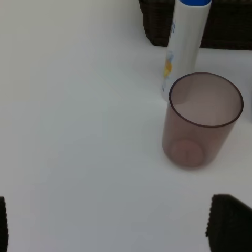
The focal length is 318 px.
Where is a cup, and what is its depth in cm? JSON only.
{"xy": [202, 120], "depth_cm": 37.7}
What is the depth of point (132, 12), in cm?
56.5
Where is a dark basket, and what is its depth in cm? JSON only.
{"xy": [239, 26], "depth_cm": 45.7}
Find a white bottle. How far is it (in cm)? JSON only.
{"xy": [183, 46], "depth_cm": 38.4}
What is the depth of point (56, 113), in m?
0.44
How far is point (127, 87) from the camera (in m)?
0.46
